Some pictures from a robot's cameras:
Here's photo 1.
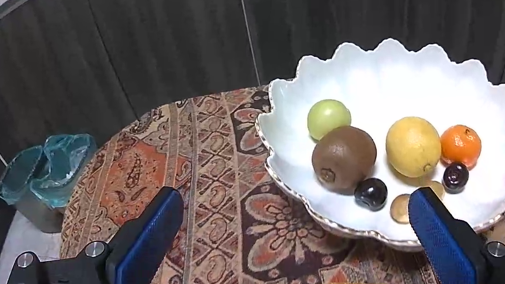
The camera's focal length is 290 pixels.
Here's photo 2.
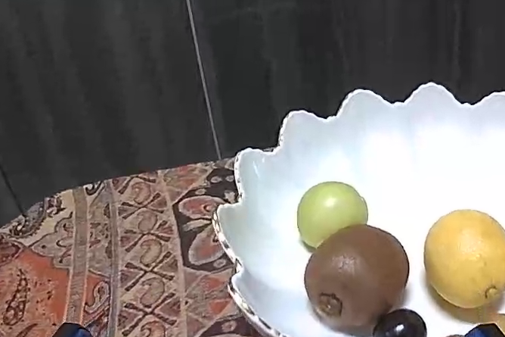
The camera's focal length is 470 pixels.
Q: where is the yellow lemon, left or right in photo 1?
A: right
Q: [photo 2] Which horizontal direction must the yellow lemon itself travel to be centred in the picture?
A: left
